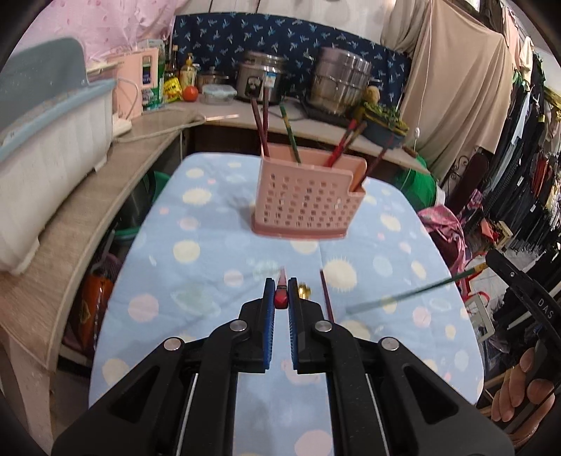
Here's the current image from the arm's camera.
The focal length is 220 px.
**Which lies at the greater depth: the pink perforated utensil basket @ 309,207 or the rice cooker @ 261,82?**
rice cooker

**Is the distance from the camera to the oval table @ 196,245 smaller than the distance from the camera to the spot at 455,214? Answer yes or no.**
yes

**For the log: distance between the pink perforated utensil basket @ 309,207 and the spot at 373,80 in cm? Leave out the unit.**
117.8

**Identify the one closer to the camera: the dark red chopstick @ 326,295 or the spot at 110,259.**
dark red chopstick @ 326,295

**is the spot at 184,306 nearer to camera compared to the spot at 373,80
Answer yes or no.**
yes

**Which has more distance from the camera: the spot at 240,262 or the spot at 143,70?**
spot at 143,70

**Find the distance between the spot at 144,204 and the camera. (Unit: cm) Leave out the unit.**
59.7

